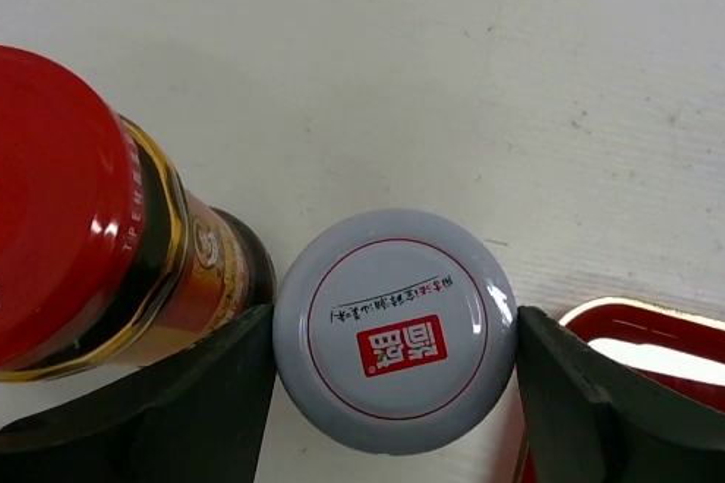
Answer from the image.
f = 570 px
Please tell me the depth of the red-lidded jar as seen from the camera. Answer in centimetres. Round it.
Approx. 11 centimeters
What is the direct line distance between the red-lidded jar at pixel [91, 262] and the red label at pixel [403, 344]? Answer in centimetres. Round it.
Approx. 7 centimeters
The red label — how long is it? Answer in centimetres. Round it.
Approx. 2 centimeters
Find the true width of the red label. Answer in centimetres. Round it.
Approx. 1 centimeter
Give me the depth of the red label. Answer in centimetres. Round it.
Approx. 14 centimeters
